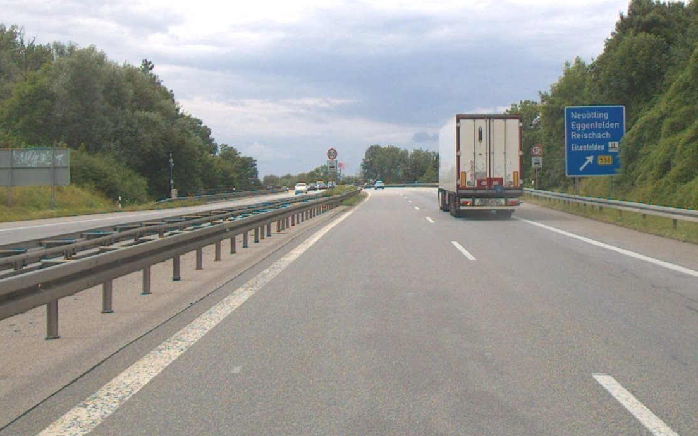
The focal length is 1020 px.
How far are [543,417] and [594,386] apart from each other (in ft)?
3.75

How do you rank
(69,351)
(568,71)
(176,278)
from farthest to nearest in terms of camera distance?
(568,71) > (176,278) > (69,351)

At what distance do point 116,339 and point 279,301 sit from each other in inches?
136

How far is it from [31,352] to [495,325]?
4756 millimetres

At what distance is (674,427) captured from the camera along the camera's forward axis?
252 inches

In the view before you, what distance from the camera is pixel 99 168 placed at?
263ft

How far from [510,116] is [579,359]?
3037cm

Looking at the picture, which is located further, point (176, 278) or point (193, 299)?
point (176, 278)

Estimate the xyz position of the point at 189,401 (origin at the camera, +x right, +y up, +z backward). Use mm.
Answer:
(-1093, -1204, -7172)

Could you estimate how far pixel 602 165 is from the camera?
57629 millimetres

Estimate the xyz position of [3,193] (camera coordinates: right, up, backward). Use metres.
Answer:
(-19.21, 1.34, -57.96)

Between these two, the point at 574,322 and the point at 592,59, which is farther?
the point at 592,59

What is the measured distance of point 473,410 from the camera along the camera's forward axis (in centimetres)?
686

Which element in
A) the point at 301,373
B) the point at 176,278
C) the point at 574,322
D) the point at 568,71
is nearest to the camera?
the point at 301,373

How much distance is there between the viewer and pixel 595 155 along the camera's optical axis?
5763 cm

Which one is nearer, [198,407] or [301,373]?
[198,407]

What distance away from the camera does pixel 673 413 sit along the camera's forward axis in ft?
22.3

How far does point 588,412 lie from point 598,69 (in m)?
65.6

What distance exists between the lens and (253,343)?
9798 millimetres

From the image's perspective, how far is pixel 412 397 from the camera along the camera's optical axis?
728 cm

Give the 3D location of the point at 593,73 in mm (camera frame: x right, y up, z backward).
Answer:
(16939, 9509, -69438)

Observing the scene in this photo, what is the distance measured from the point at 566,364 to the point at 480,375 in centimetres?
94

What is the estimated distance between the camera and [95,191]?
261ft
